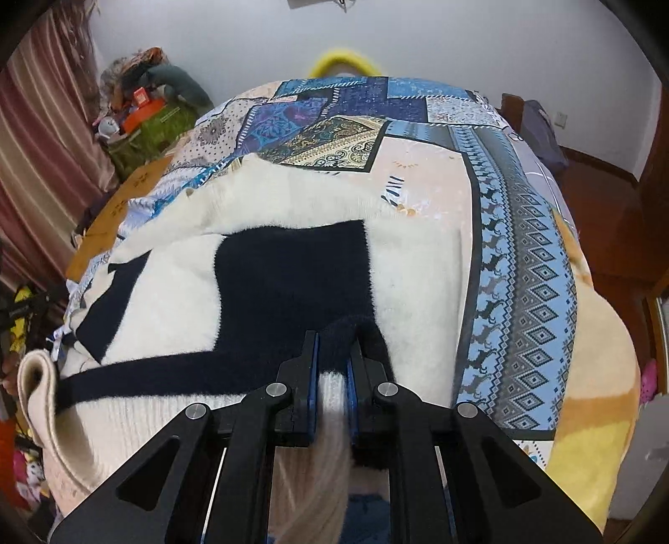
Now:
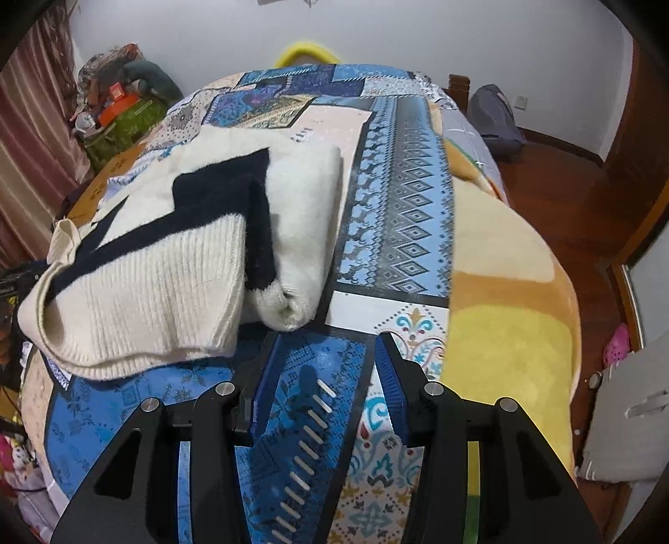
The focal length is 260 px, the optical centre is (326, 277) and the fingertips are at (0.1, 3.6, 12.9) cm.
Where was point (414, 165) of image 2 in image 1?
[540, 260]
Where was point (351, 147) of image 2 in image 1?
[466, 223]
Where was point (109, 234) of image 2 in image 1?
[127, 322]
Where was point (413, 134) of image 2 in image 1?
[527, 204]
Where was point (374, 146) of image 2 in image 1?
[492, 223]
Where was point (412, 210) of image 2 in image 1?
[537, 328]
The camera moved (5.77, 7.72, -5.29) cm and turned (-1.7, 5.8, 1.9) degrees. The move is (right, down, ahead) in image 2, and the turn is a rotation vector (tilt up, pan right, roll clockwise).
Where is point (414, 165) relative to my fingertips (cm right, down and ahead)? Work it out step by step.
Match in image 1: (540, 260)
Lens distortion: too large to triangulate
Depth by eye ≈ 20.5 cm
Right of the camera ≈ 7.8 cm
Down from the camera ≈ -10.0 cm
From the fingertips = (right, down, depth) − fingertips = (7.8, -10.0, 20.5) − (0.1, 3.6, 12.9) = (7.7, -13.6, 7.6) cm
Between the fingers? no
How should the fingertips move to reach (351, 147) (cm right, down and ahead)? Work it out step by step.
Match in image 1: (466, 223)
Lens distortion: too large to triangulate
Depth by eye ≈ 22.4 cm
Right of the camera ≈ 2.3 cm
Down from the camera ≈ -12.4 cm
From the fingertips = (right, down, depth) − fingertips = (2.3, -12.4, 22.4) − (0.1, 3.6, 12.9) = (2.2, -16.0, 9.5) cm
Between the fingers? no
